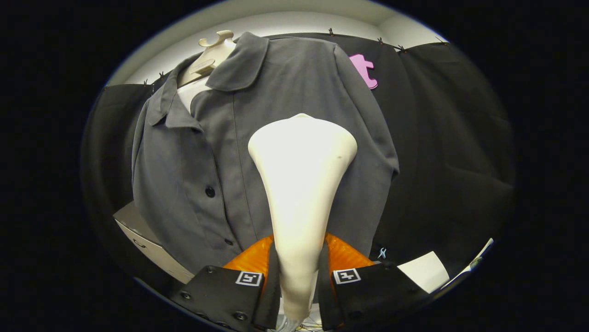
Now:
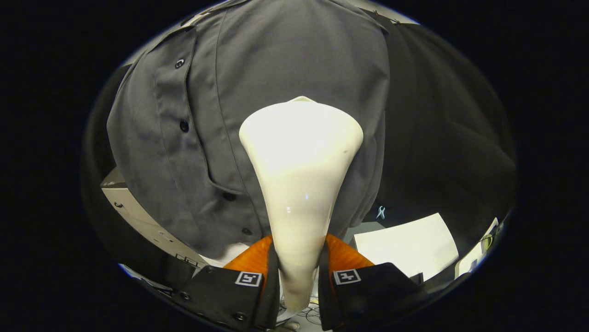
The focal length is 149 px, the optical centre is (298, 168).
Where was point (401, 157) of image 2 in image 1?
[402, 209]
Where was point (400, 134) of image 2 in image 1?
[401, 188]
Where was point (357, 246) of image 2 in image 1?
hidden
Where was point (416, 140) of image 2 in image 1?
[417, 192]
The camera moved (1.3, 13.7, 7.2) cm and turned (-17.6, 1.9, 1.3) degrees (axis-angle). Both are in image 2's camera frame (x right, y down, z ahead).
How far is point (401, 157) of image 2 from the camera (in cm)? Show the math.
Same point in image 1: (402, 209)
Lens distortion: too large to triangulate
Depth by eye ≈ 84.8 cm
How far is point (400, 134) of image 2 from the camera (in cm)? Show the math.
Same point in image 1: (401, 188)
Lens distortion: too large to triangulate
Depth by eye ≈ 78.0 cm
